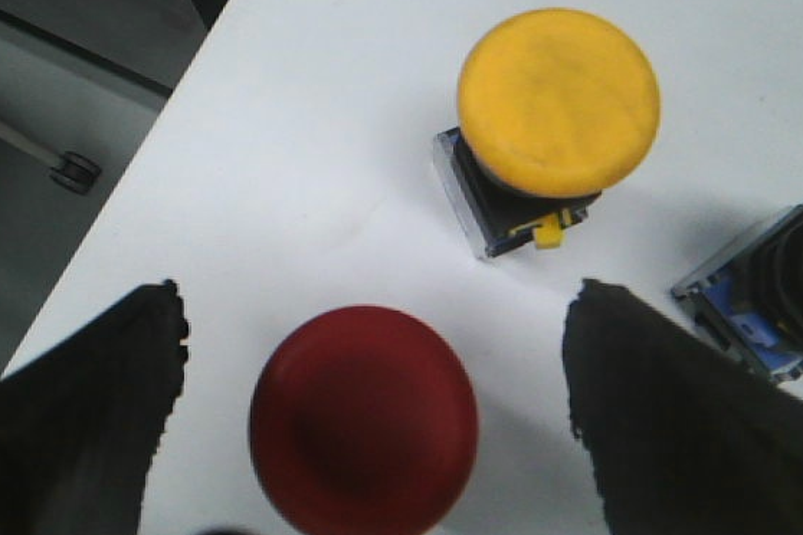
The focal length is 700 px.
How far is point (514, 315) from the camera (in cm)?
19.5
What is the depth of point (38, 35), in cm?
105.8
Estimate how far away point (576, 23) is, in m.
0.138
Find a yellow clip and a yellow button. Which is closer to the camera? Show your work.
Yellow clip: pixel (546, 235), depth ≈ 16.5 cm
Yellow button: pixel (559, 98), depth ≈ 13.3 cm
Comparison: 13.3 < 16.5
Answer: yellow button
